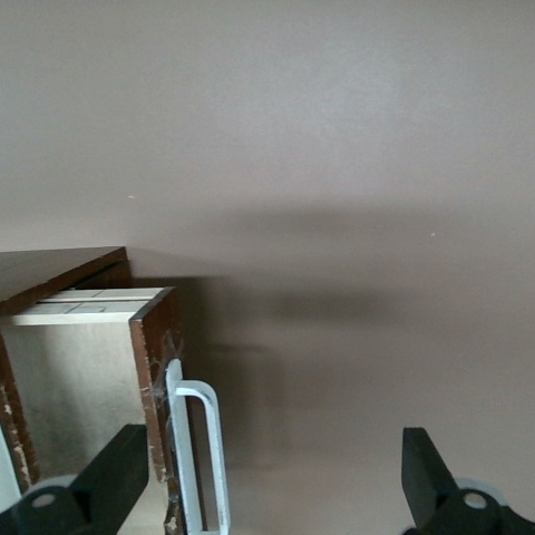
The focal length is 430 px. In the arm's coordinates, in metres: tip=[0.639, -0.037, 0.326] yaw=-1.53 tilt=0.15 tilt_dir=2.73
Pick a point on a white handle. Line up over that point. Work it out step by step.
White handle: pixel (182, 389)
Where the gripper would land: (310, 233)
Gap right in the picture ≈ -0.100 m
Gap up in the picture ≈ -0.099 m
Picture right, in the arm's axes = (cos(yaw), sin(yaw)) = (cos(-1.53), sin(-1.53)) = (0.041, -0.999)
Picture up, in the arm's axes = (-sin(yaw), cos(yaw)) = (0.999, 0.041)
Move = gap right · picture right + gap up · picture up = -0.100 · (0.041, -0.999) + (-0.099) · (0.999, 0.041) = (-0.103, 0.096) m
Goal = tip + move = (0.639, -0.037) + (-0.103, 0.096) = (0.536, 0.059) m
Length of the move = √((-0.103)² + 0.096²) = 0.141 m
Lined up before moving (within 0.02 m)? 0.141 ≥ 0.02, so no
